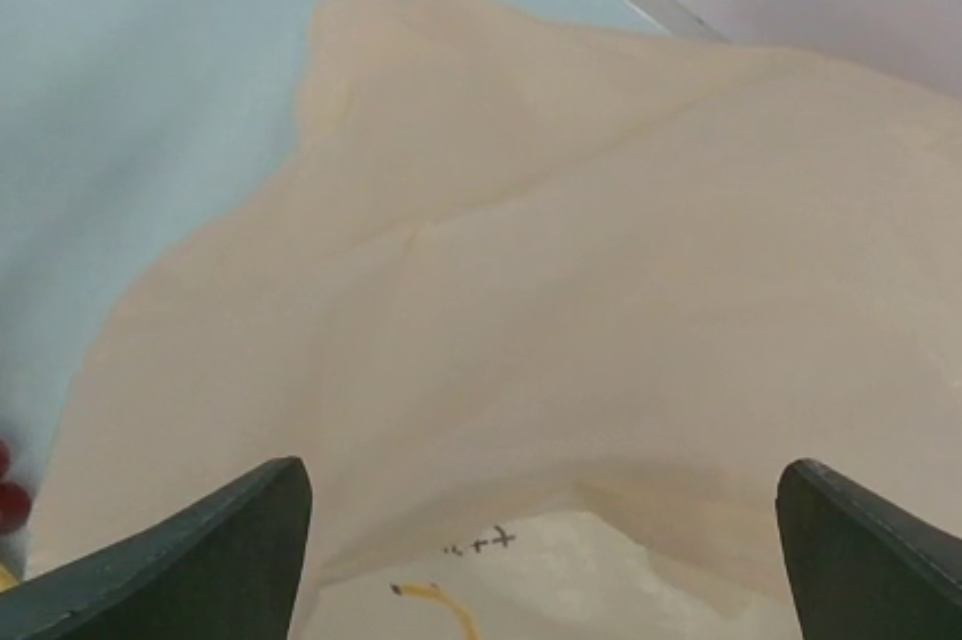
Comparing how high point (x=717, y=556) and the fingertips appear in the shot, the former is lower.
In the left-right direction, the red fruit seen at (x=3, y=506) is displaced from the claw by 20 centimetres left.
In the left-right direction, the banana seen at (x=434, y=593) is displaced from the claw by 5 centimetres left.
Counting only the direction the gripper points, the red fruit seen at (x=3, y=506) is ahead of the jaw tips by 9 centimetres.
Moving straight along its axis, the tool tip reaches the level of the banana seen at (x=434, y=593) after 8 centimetres.
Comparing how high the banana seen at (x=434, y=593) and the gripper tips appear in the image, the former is lower.
